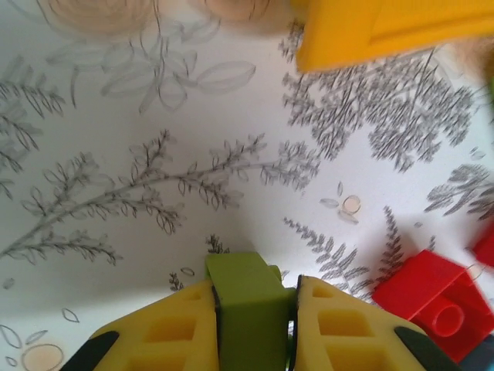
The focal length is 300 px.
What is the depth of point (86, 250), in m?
0.102
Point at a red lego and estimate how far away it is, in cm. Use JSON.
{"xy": [433, 293], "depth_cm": 10.6}
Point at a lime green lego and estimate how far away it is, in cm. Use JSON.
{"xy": [252, 299], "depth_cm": 7.9}
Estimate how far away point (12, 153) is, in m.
0.093
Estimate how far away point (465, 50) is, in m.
0.119
